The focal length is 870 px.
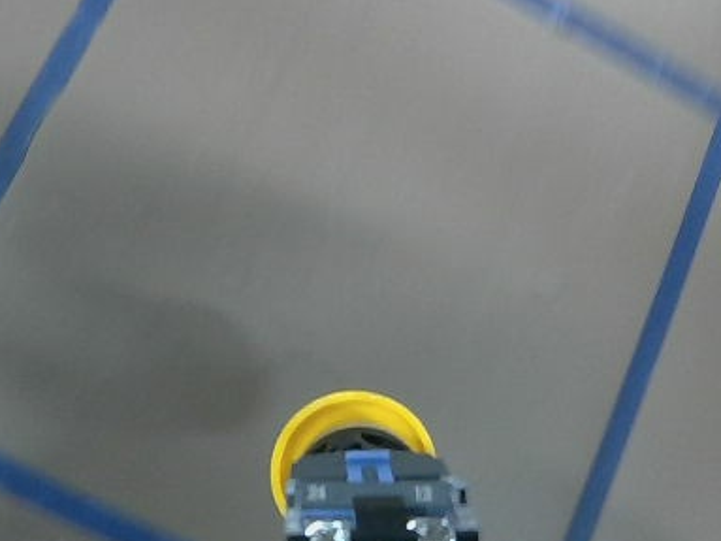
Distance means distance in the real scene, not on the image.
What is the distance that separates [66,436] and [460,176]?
0.171 meters

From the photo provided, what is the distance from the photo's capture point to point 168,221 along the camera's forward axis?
304mm

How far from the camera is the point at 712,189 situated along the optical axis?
1.198 ft

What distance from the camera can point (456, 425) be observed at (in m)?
0.318

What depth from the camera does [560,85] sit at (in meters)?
0.356

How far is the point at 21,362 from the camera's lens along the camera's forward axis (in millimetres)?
282

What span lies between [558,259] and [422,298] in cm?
5.8

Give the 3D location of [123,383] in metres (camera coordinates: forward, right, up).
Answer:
(0.289, -0.080, -0.038)

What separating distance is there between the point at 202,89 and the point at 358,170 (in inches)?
2.53

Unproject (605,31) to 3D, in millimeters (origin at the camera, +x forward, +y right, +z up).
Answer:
(366, 99, 97)

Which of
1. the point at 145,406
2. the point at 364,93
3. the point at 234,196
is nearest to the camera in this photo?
the point at 145,406

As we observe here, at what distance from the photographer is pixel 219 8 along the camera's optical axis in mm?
324

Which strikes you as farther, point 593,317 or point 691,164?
point 691,164

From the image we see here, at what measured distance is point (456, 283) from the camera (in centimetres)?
32.8

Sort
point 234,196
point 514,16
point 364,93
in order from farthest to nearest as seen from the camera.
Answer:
point 514,16 > point 364,93 > point 234,196

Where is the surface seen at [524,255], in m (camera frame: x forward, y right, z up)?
(0.338, 0.062, 0.006)

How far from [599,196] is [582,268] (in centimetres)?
3.0

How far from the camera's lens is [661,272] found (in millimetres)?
352

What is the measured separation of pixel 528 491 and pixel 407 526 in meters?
0.194

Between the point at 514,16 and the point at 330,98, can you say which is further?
the point at 514,16

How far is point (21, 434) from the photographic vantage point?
0.911 ft

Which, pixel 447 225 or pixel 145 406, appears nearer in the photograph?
pixel 145 406

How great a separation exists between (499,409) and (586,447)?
3.7cm
